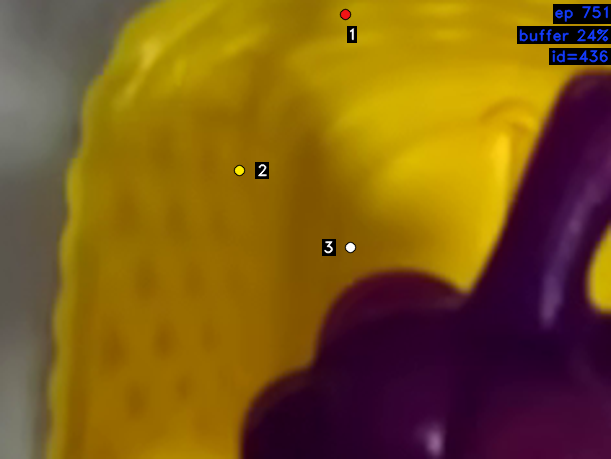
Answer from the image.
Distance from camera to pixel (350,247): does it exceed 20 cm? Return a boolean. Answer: true
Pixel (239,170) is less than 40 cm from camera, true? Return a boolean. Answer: true
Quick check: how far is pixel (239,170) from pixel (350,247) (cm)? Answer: around 4.9 cm
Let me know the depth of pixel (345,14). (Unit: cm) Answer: around 25.0 cm
